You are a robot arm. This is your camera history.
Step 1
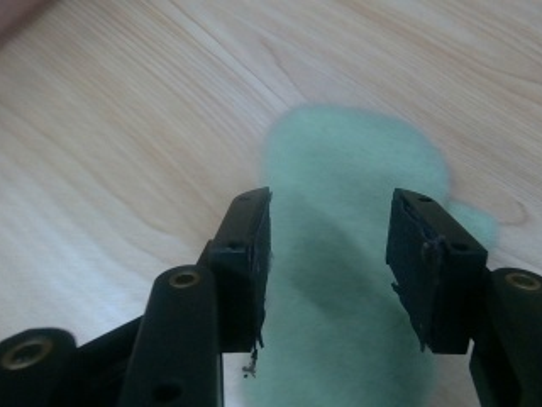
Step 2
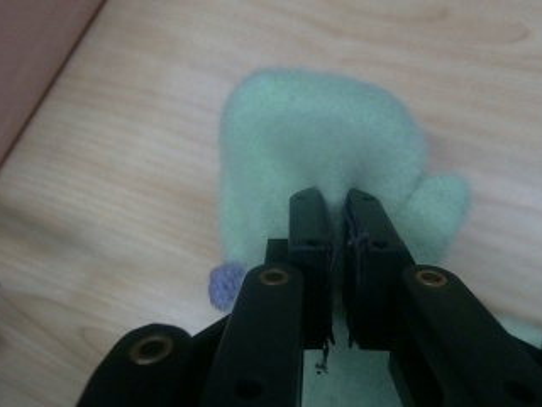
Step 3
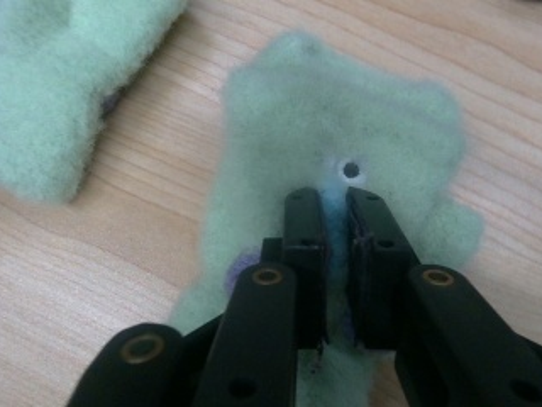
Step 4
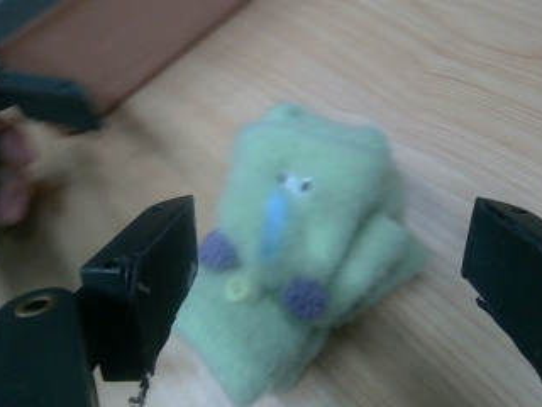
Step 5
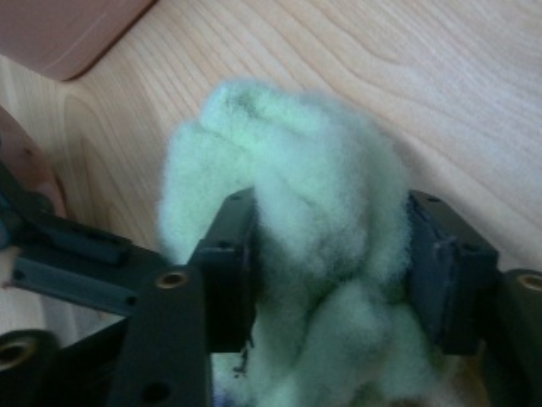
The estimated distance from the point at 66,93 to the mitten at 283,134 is 18.8cm.
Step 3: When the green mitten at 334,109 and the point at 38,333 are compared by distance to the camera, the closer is the green mitten at 334,109.
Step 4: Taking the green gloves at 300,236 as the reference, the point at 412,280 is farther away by 2.4cm.
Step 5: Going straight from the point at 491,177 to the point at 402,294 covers 4.7cm.
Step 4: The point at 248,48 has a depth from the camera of 25.8cm.
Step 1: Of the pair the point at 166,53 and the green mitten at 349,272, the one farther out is the point at 166,53.
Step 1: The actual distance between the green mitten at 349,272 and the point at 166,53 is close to 13.4cm.
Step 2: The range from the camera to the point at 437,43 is 19.2cm.
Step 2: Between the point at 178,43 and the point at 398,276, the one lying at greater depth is the point at 178,43.
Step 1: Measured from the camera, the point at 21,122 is 17.6cm away.
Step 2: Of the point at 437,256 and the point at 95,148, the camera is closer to the point at 437,256.
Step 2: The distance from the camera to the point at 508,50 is 18.4cm.
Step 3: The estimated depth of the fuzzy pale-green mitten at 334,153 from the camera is 8.8cm.
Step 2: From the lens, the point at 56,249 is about 19.8cm away.
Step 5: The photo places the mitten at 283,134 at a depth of 8.8cm.
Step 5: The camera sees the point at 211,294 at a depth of 6.9cm.
